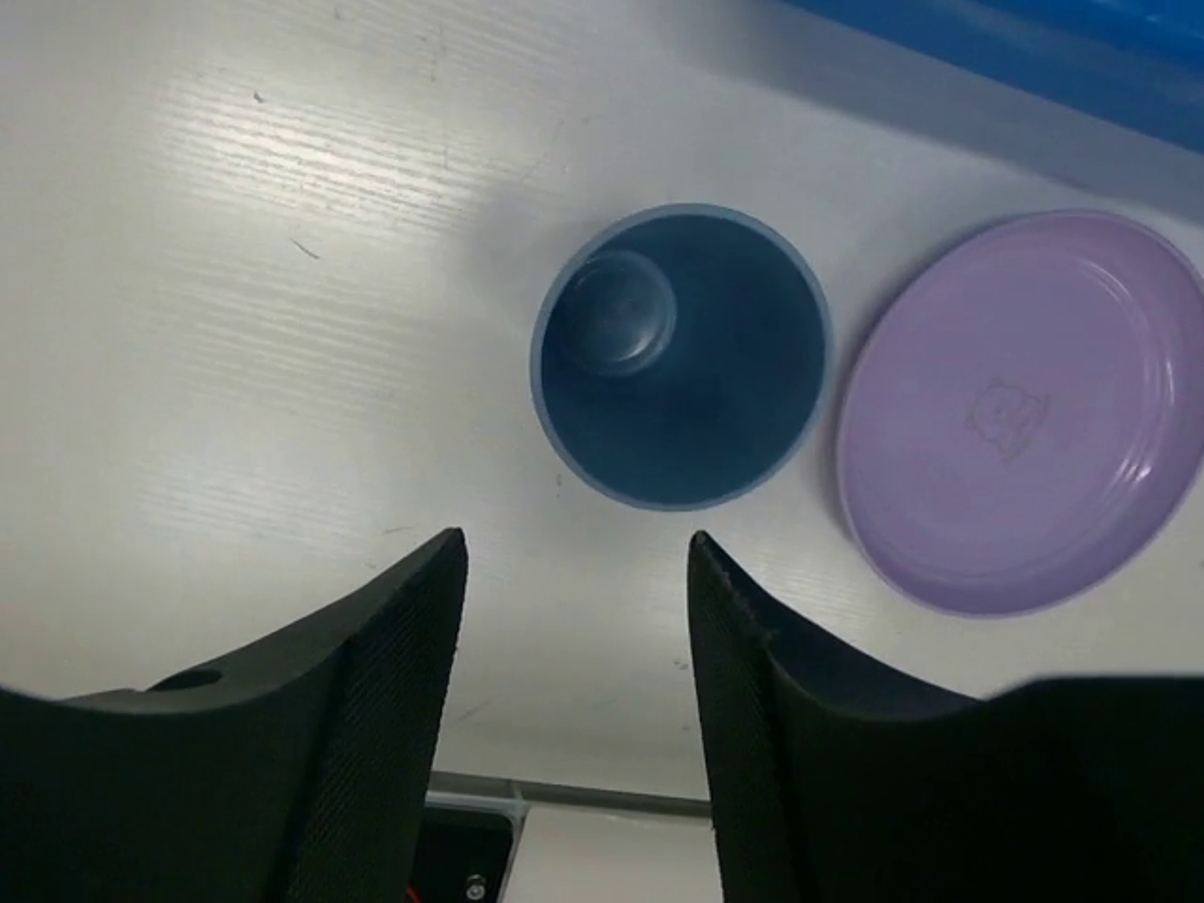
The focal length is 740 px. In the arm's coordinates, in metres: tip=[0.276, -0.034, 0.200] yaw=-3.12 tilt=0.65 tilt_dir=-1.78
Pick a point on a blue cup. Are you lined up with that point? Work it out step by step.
Blue cup: pixel (681, 360)
Where the gripper would land, going straight down: (519, 389)
Error right in the picture ≈ 0.070 m
Error up in the picture ≈ 0.013 m
Picture right, in the arm's axes = (cos(yaw), sin(yaw)) = (cos(-3.12), sin(-3.12)) = (-1.000, -0.022)
Picture up, in the arm's axes = (-sin(yaw), cos(yaw)) = (0.022, -1.000)
Move = error right * picture right + error up * picture up = 0.070 * (-1.000, -0.022) + 0.013 * (0.022, -1.000) = (-0.070, -0.015) m
Target = tip + move = (0.276, -0.034) + (-0.070, -0.015) = (0.206, -0.049) m
Distance to move = sqrt((-0.070)^2 + (-0.015)^2) = 0.072 m
Lined up (within 0.02 m)? 0.072 >= 0.02, so no
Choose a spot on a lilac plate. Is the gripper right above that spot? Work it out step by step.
Lilac plate: pixel (1026, 433)
Where the gripper would land, going straight down: (519, 389)
Error right in the picture ≈ 0.253 m
Error up in the picture ≈ -0.027 m
Picture right, in the arm's axes = (cos(yaw), sin(yaw)) = (cos(-3.12), sin(-3.12)) = (-1.000, -0.022)
Picture up, in the arm's axes = (-sin(yaw), cos(yaw)) = (0.022, -1.000)
Move = error right * picture right + error up * picture up = 0.253 * (-1.000, -0.022) + (-0.027) * (0.022, -1.000) = (-0.254, 0.021) m
Target = tip + move = (0.276, -0.034) + (-0.254, 0.021) = (0.022, -0.013) m
Distance to move = sqrt((-0.254)^2 + 0.021^2) = 0.255 m
Lined up (within 0.02 m)? 0.255 >= 0.02, so no
